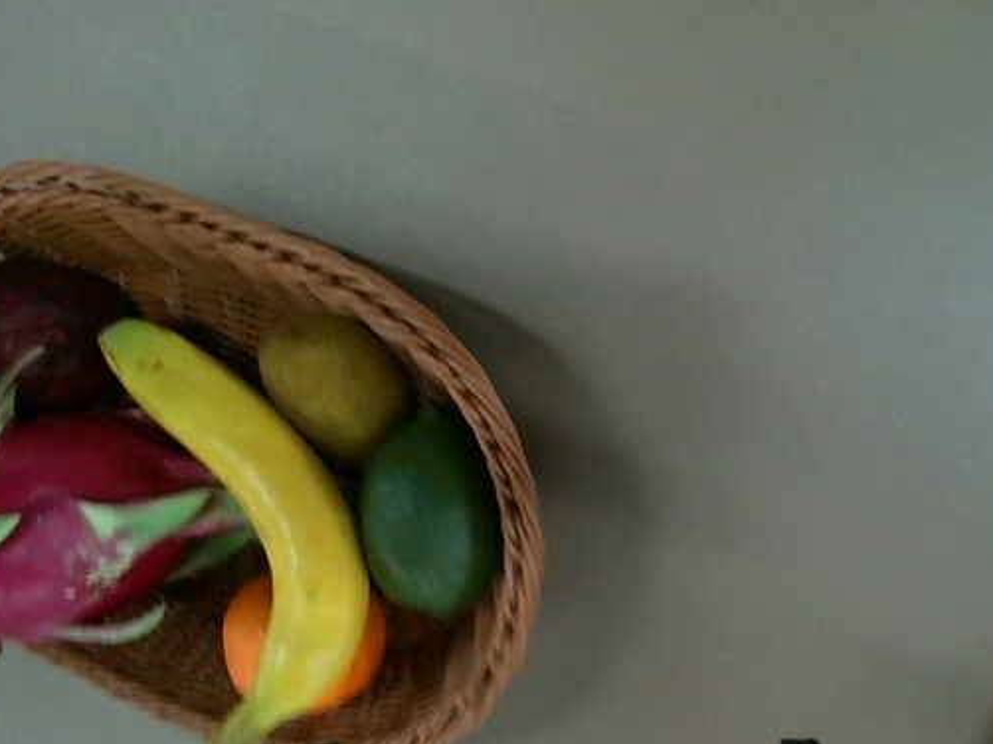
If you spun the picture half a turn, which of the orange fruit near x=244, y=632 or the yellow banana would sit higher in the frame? The orange fruit.
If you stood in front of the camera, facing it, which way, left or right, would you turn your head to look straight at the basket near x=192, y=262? Right.
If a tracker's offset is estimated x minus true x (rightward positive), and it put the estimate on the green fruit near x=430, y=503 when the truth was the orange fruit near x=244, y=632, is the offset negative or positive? Positive.
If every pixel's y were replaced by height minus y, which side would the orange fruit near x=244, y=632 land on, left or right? Left.
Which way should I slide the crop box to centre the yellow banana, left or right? Left.
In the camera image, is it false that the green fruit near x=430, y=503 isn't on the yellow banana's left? No.
